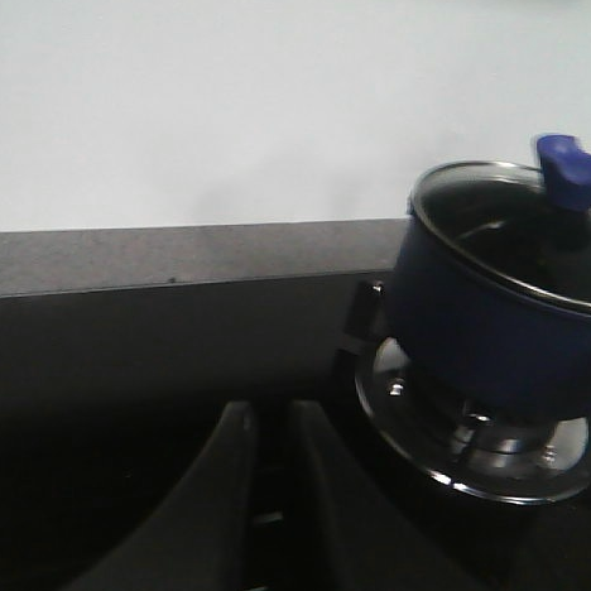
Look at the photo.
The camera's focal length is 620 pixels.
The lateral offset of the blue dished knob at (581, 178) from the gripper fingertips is 17 centimetres to the right.
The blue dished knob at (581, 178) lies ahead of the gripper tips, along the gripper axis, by 23 centimetres.
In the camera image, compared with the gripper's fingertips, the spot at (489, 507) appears lower.
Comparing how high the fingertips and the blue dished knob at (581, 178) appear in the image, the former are lower.
